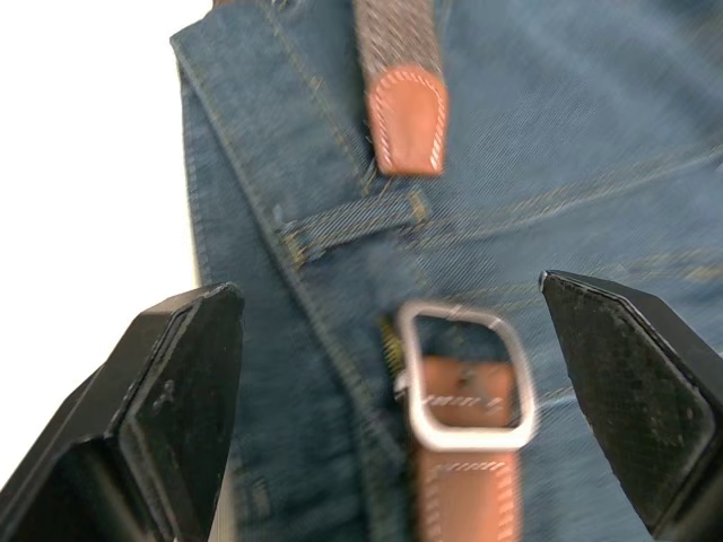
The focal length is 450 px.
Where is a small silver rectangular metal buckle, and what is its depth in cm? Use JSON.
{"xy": [437, 437], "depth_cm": 11.4}
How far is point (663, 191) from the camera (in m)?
0.197
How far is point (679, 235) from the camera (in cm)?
18.6
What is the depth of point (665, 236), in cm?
18.5
